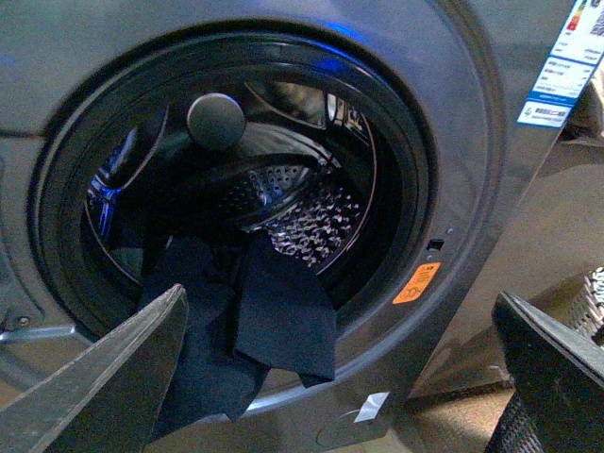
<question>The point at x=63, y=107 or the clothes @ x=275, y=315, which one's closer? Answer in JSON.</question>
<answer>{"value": "point at x=63, y=107"}</answer>
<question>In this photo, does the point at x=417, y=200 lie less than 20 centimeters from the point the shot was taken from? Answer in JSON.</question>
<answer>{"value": false}</answer>
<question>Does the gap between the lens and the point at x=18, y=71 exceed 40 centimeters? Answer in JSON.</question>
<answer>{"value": false}</answer>
